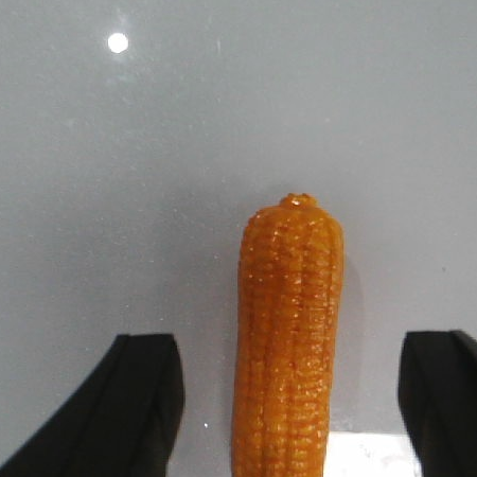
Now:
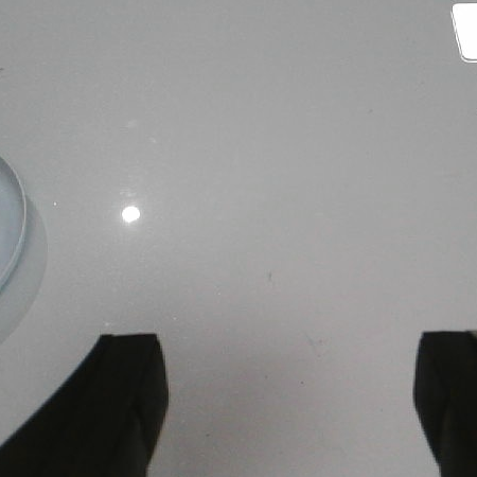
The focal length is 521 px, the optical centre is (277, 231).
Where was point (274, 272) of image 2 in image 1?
hidden
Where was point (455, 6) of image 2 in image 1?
out of view
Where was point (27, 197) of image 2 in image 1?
out of view
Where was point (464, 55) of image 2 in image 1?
out of view
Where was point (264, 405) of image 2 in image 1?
out of view
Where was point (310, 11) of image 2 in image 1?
out of view
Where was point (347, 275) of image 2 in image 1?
hidden
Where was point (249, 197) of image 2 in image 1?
hidden
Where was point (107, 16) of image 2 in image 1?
out of view
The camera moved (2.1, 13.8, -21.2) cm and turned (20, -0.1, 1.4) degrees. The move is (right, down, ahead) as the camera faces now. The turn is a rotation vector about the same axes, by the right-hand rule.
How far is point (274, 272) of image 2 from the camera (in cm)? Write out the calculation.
In image 1: hidden, so can't triangulate
Depth: about 40.0 cm
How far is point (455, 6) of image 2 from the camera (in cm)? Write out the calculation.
In image 1: out of view, so can't triangulate
Depth: about 54.1 cm
